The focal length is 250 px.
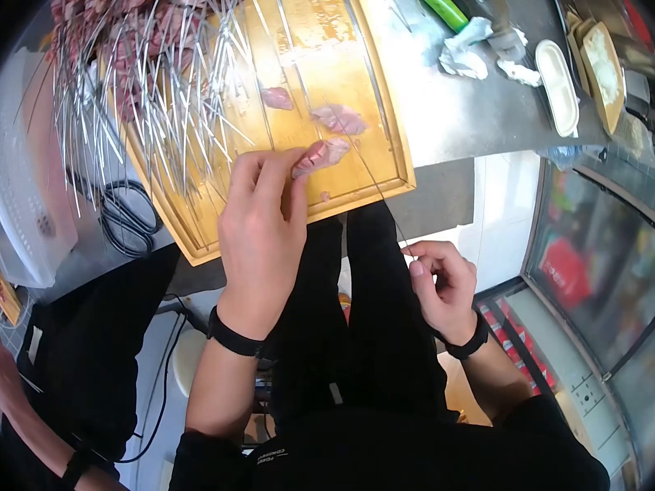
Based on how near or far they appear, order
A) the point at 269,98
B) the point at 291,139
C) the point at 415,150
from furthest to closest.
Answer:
the point at 415,150 → the point at 291,139 → the point at 269,98

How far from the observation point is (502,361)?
24.6 centimetres

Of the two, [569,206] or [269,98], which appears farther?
[569,206]

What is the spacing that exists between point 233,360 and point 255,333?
1.53 inches

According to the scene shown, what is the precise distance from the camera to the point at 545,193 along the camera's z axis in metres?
1.08

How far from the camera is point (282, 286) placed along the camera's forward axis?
0.657ft

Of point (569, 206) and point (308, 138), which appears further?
point (569, 206)

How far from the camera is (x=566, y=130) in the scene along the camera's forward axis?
210 millimetres

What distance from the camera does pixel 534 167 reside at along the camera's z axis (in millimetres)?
1062

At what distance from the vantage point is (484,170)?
1070 millimetres

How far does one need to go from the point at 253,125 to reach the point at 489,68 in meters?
0.27

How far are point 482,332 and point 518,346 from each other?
5.139 feet

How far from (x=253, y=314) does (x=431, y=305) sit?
0.17 meters

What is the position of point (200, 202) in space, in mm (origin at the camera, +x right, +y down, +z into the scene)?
(-130, -44, 232)

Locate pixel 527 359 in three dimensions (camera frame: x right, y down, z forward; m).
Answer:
(1.315, 0.751, 1.137)

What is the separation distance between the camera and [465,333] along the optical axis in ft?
0.82

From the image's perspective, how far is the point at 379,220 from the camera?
2.322 ft

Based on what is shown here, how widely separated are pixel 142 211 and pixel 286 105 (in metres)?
0.20

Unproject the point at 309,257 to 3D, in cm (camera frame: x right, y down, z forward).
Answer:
(-4.5, 3.0, 63.3)

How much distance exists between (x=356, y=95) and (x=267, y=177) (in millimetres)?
115

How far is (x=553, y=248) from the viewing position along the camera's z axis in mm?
1147

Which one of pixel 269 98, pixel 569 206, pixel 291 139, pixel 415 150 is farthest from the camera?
pixel 569 206
